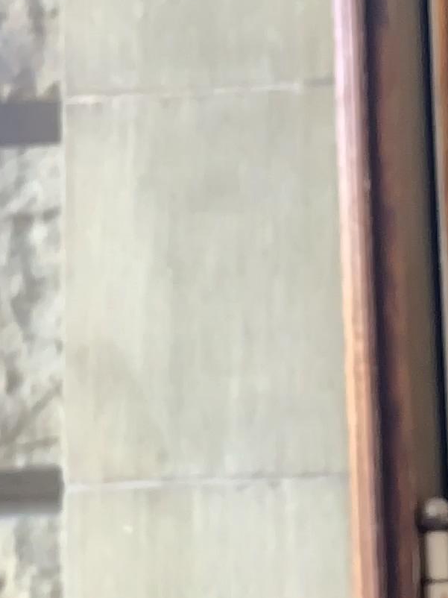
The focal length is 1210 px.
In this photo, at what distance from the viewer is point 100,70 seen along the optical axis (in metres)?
1.62

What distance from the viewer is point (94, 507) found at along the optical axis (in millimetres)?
1549

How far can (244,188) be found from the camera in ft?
5.12

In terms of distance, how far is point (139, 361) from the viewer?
1556 mm

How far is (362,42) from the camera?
1325 mm

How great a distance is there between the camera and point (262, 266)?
1.54 metres

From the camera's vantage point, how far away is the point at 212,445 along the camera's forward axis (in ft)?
5.01

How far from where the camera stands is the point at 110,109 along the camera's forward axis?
161 cm

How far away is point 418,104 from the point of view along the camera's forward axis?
1.38 meters

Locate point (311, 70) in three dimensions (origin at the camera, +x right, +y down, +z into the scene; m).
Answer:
(0.11, -0.29, 1.56)
